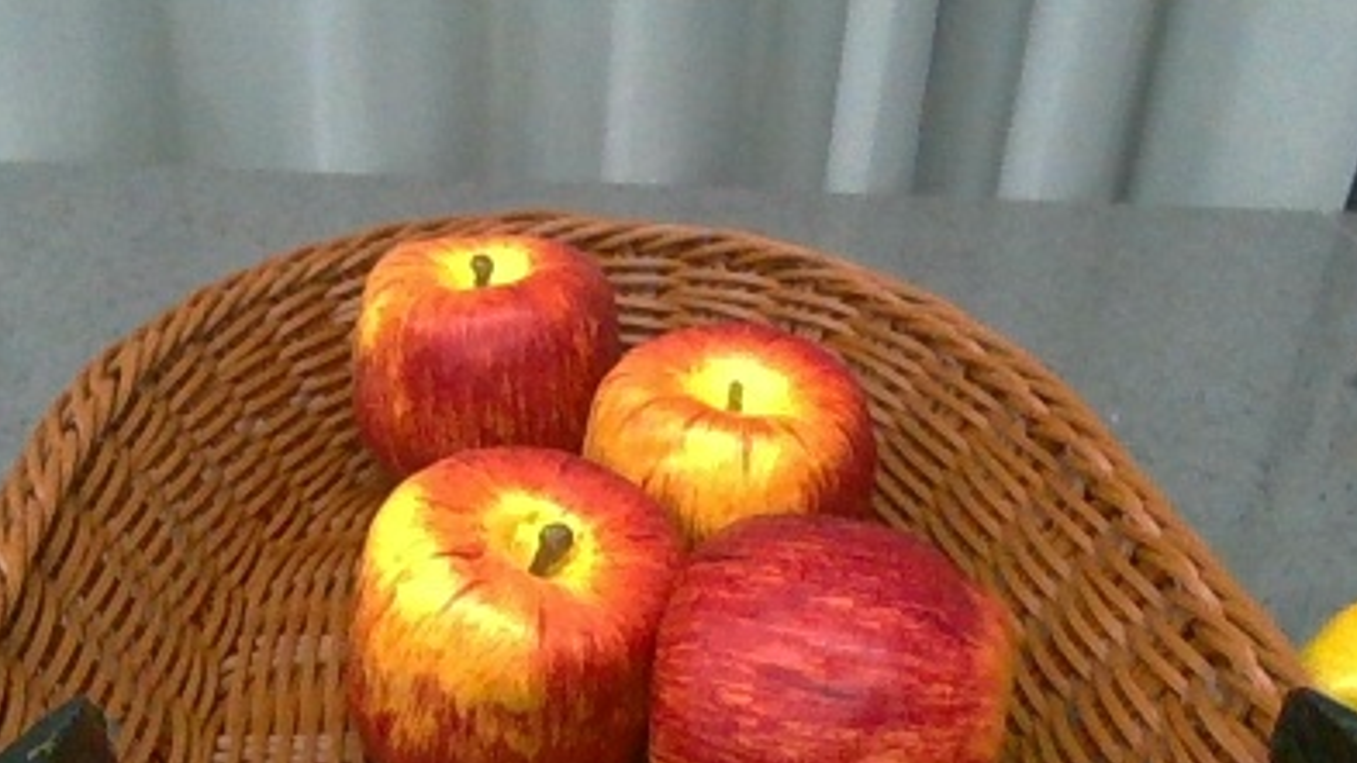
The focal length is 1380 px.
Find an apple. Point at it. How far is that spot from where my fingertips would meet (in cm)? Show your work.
Where the fingertips would meet: pixel (685, 673), depth ≈ 10.2 cm
Apple: pixel (833, 664), depth ≈ 22.6 cm
Ahead = object depth − fingertip depth = 22.6 − 10.2 = 12.4 cm
Right of the fingertips ≈ 3.7 cm
Down from the fingertips ≈ 2.1 cm
Straight-line distance = √(ahead² + right² + down²) = √(12.4² + 3.7² + 2.1²) = 13.1 cm
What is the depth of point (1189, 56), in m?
0.63
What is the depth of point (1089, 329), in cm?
51.3
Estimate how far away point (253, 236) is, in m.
0.57
